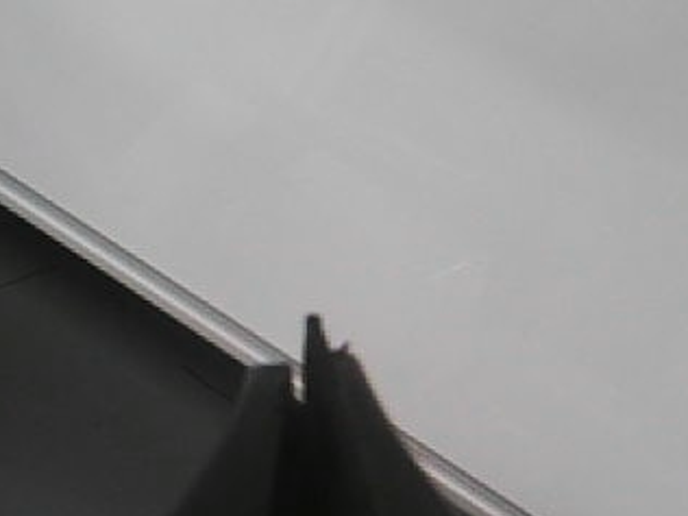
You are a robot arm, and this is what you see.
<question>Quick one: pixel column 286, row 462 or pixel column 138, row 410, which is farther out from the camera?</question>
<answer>pixel column 138, row 410</answer>
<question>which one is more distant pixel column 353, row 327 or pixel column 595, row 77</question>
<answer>pixel column 353, row 327</answer>
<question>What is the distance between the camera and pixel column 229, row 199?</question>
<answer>49.2 cm</answer>
